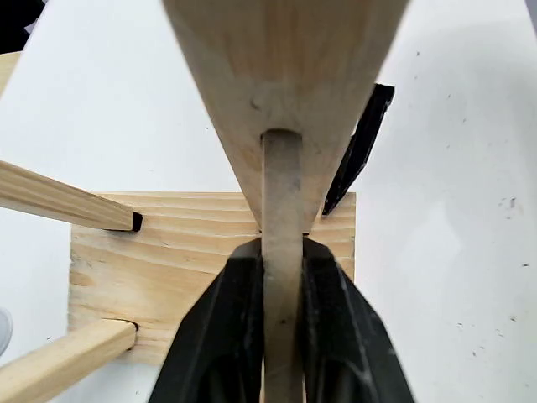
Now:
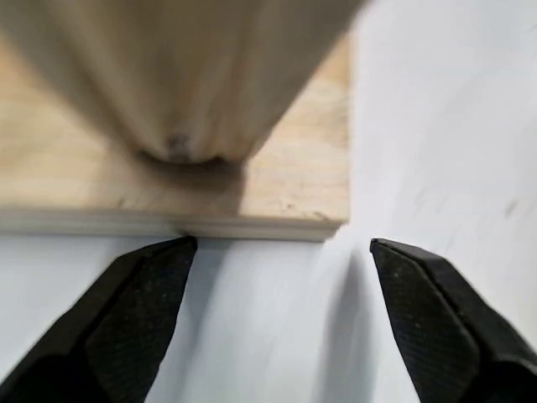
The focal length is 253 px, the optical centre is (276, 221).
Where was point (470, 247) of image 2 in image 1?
[493, 342]
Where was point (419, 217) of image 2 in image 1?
[459, 330]
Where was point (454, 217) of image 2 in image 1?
[479, 326]
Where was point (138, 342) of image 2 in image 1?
on the gripper
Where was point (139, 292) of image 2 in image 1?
on the gripper
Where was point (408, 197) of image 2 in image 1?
[449, 320]
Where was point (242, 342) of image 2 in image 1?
out of view
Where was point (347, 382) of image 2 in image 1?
out of view
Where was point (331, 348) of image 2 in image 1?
out of view
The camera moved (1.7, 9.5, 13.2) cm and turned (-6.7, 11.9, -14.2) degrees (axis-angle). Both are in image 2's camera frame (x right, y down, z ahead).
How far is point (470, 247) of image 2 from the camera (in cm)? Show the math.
Match in image 1: (493, 342)
Lens distortion: small
Without the rotation = (493, 342) rotated by (6.7, -11.9, 14.2) degrees = (382, 330)
Shift in x = 382 − 470 = -88 px
Pixels from centre = 382 − 276 = 106 px
Depth = (focal length × move right − pixels from centre × move ahead) ÷ shift = (253 × 1.7 − 106 × 13.2) ÷ (-88) = (430.1 − 1399.2) ÷ (-88) = -969.1 ÷ (-88) = 11.0 cm
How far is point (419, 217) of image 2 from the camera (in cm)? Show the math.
Match in image 1: (459, 330)
Lens distortion: small
Without the rotation = (459, 330) rotated by (6.7, -11.9, 14.2) degrees = (360, 317)
Shift in y = 317 − 217 = 100 px
Pixels from centre = 317 − 221 = 96 px
Depth = (focal length × move down − pixels from centre × move ahead) ÷ shift = (253 × 9.5 − 96 × 13.2) ÷ 100 = (2403.5 − 1267.2) ÷ 100 = 1136.3 ÷ 100 = 11.4 cm
